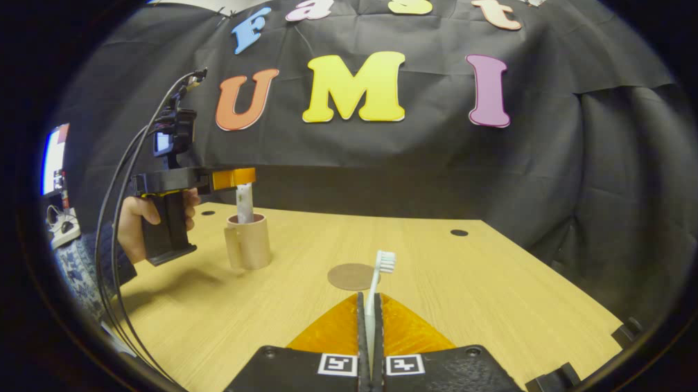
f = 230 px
the wooden desktop at x=480, y=304 depth from viewpoint: 27 cm
pixel x=472, y=134 camera depth: 66 cm
the round brown coaster at x=351, y=276 camera distance: 38 cm
est. distance the round brown coaster at x=351, y=276 to the wooden desktop at x=480, y=304: 23 cm
real distance the cup at x=247, y=242 to pixel x=453, y=219: 69 cm
extra camera distance pixel x=513, y=221 compared to the cup at x=247, y=242: 32 cm
pixel x=446, y=55 distance from lens: 61 cm
